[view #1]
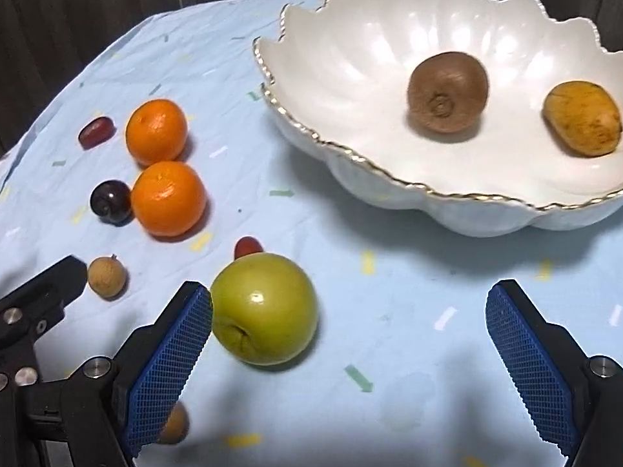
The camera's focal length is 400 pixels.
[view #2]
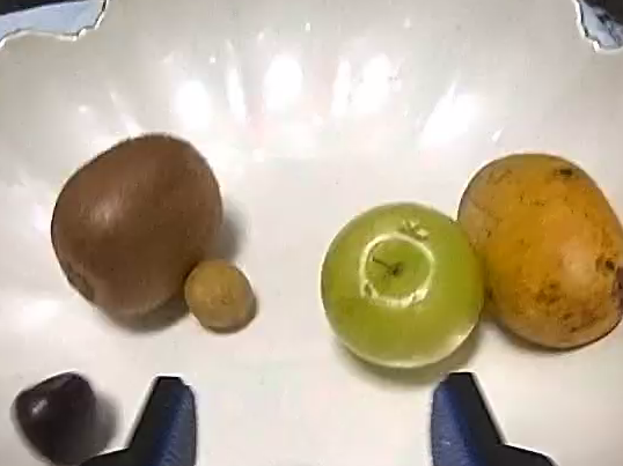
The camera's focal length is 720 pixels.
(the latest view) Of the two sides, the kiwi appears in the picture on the left.
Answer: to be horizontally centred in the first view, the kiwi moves left.
